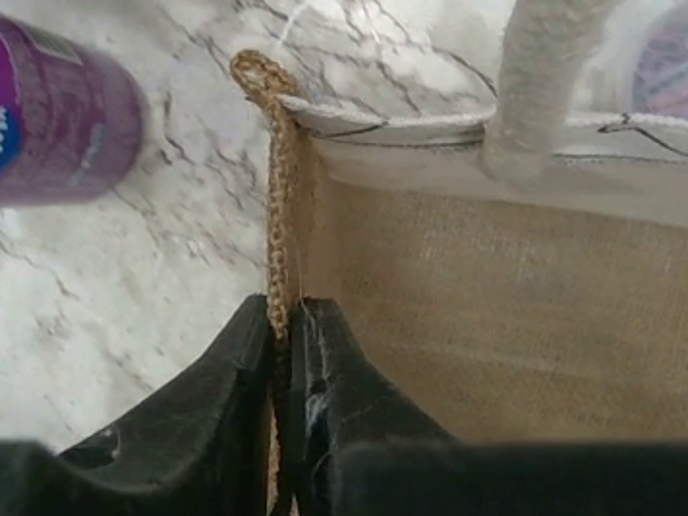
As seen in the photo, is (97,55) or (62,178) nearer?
(62,178)

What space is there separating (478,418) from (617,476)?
0.849ft

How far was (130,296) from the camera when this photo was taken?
31.7 cm

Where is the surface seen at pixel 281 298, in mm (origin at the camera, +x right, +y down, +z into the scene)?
(-11, 7, 139)

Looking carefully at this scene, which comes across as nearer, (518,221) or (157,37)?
(518,221)

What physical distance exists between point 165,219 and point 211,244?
0.073 feet

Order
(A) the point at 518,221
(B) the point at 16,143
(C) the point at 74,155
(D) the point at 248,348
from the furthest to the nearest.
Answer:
(A) the point at 518,221, (C) the point at 74,155, (B) the point at 16,143, (D) the point at 248,348

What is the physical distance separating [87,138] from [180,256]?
2.81 inches

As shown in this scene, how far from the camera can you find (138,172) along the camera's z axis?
31.1cm

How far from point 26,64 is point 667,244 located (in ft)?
0.72

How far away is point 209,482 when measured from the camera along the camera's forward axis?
0.06 metres

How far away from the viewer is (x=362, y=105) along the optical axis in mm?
297

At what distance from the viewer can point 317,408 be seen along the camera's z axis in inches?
3.59

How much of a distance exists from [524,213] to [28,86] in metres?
0.17

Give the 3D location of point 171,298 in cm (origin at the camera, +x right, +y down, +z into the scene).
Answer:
(-7.2, 1.7, 31.4)

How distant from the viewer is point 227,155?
0.30 meters

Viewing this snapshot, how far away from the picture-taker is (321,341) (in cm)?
11.6

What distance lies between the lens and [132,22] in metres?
0.30

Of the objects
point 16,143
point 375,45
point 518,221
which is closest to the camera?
point 16,143

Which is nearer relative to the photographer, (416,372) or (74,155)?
(74,155)

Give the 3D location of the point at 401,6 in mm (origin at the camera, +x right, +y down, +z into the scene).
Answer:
(22, -97, 290)

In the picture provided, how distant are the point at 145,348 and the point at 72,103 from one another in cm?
11.6

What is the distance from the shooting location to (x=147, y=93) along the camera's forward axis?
0.31m
